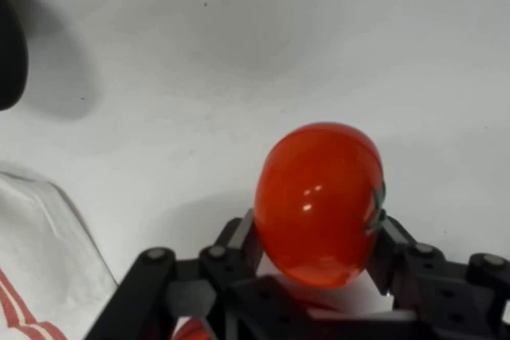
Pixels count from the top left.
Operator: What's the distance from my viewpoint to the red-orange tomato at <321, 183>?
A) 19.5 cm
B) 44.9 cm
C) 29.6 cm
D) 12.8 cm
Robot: D)
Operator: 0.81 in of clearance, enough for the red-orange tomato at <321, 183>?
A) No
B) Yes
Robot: A)
